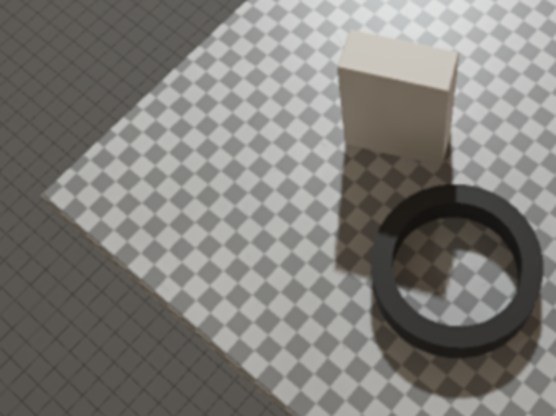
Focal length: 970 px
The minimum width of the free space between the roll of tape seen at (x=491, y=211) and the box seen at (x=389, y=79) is 2.3 centimeters.
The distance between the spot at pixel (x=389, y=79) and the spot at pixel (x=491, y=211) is 10.6 centimeters.
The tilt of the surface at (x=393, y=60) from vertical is 90°.
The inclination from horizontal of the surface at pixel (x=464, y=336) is 0°.
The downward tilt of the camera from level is 66°.
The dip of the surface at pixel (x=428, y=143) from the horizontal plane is 90°.
